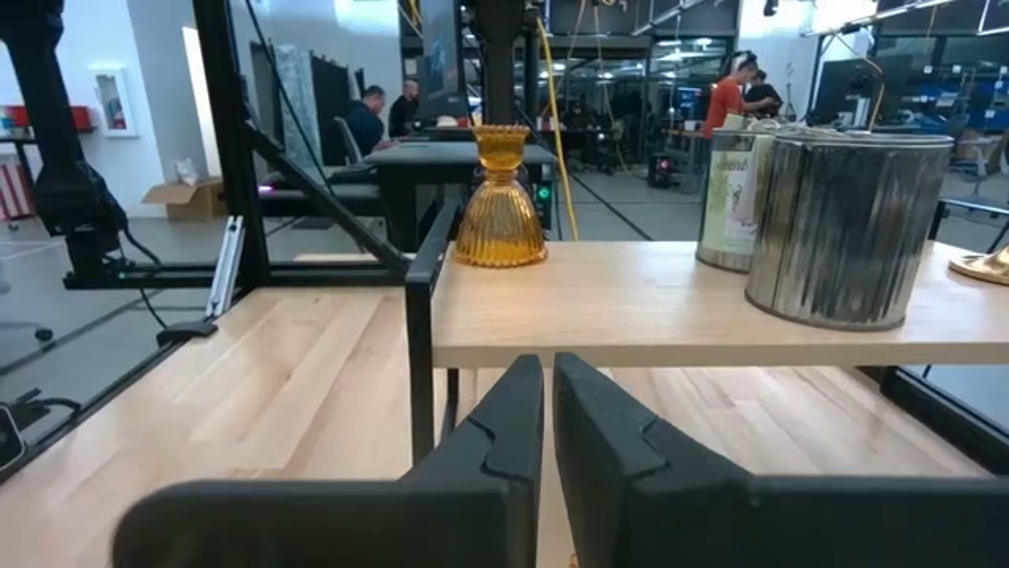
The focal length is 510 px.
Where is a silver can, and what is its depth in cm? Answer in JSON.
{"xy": [848, 207], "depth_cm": 23.8}
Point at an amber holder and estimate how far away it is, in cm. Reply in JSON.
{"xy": [986, 267], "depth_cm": 33.6}
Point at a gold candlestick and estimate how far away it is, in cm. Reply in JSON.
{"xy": [498, 243], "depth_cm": 35.7}
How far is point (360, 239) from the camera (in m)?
0.745
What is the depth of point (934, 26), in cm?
337.2
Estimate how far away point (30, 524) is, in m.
0.328
